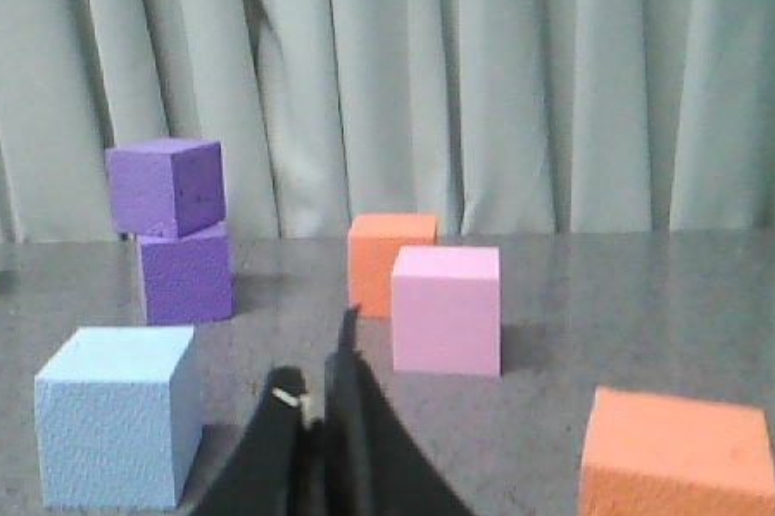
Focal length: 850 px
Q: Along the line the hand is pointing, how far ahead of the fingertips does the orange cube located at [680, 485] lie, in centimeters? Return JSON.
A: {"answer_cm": 12.6}
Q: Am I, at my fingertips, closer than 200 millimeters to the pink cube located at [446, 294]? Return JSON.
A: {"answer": false}
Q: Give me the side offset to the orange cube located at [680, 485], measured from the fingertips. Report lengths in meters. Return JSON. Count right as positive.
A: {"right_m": 0.115}
